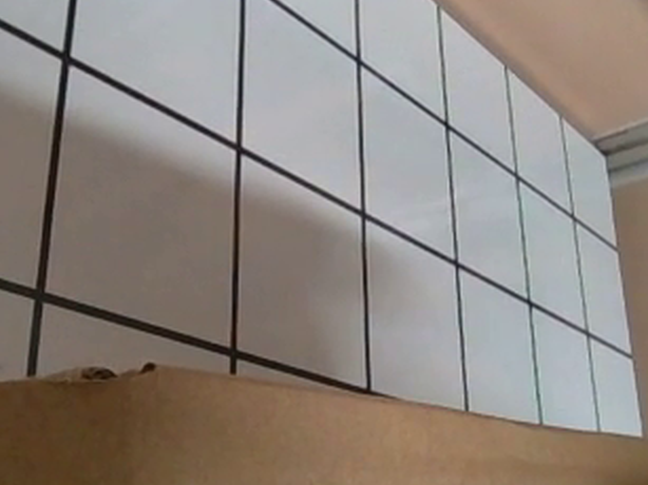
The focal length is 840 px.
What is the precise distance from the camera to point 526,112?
701 mm

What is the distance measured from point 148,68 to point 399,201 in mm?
195

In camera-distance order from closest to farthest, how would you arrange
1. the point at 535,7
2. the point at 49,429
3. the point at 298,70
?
1. the point at 49,429
2. the point at 298,70
3. the point at 535,7

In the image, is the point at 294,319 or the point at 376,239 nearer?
the point at 294,319

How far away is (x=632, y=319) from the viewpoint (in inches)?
32.86

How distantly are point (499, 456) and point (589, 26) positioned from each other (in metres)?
0.606

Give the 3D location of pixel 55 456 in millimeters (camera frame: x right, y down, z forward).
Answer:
(-37, 29, 110)

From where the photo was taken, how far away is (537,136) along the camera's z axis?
2.328ft

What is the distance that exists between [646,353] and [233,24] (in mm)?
561

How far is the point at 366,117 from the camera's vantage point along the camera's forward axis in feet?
1.637

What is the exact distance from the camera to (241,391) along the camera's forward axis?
0.123m

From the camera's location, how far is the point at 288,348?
391 millimetres

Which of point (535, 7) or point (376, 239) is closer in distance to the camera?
point (376, 239)

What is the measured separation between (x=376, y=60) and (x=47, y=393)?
0.440 metres

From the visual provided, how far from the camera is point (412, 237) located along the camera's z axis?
50.7 cm

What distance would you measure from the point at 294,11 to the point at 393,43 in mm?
104

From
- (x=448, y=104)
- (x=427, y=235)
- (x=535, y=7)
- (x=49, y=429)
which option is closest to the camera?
(x=49, y=429)

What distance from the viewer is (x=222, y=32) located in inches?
16.17

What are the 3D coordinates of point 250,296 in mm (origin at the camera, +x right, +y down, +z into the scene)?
(-34, 24, 378)

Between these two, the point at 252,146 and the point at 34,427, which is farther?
the point at 252,146

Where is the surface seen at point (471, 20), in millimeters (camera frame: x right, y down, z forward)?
(111, -170, 670)

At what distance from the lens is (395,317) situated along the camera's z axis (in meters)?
0.471

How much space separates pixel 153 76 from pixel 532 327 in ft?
1.174
